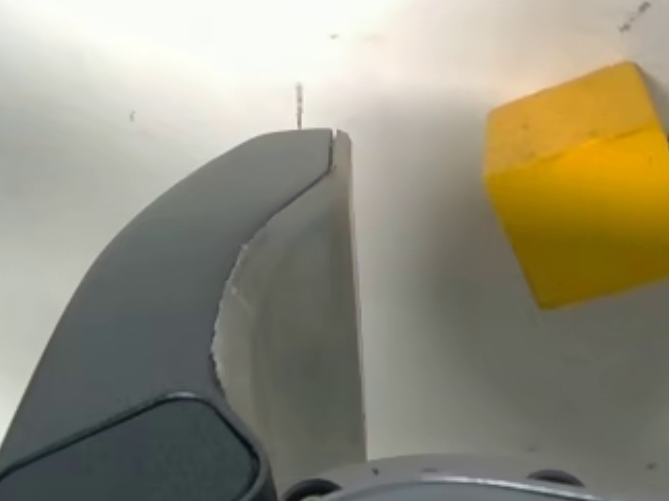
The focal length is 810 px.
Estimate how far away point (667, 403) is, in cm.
25.5
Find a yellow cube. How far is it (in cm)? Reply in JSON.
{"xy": [583, 186], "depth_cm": 18.4}
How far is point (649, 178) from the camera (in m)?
0.181
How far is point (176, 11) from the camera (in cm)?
21.9
